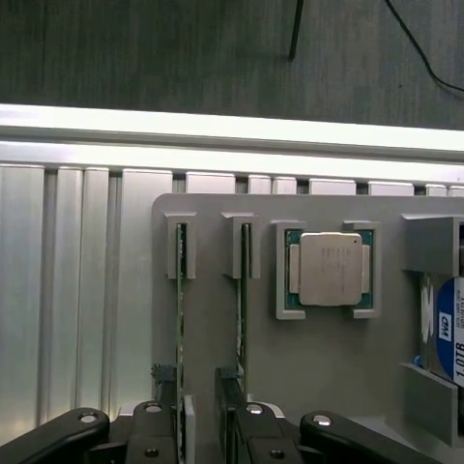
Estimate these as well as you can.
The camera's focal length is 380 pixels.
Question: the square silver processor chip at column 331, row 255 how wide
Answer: 0.038 metres.

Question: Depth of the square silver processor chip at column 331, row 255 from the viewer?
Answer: 0.223 metres.

